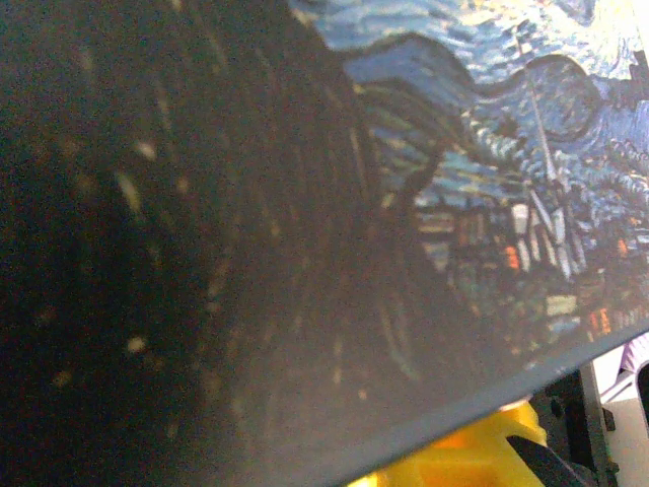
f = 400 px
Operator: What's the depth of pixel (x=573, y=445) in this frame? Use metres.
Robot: 0.137 metres
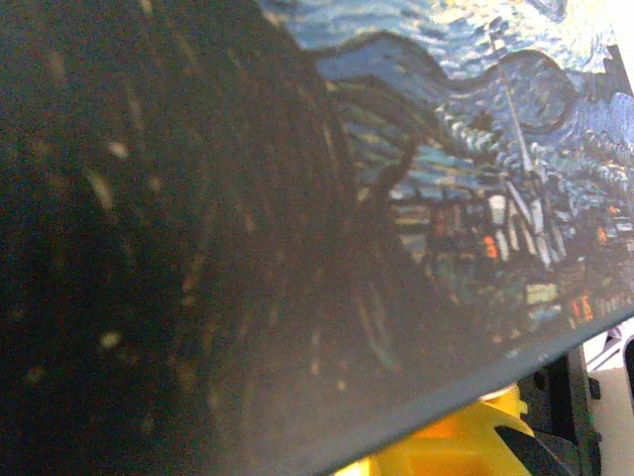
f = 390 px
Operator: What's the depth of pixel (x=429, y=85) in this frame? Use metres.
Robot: 0.073 metres
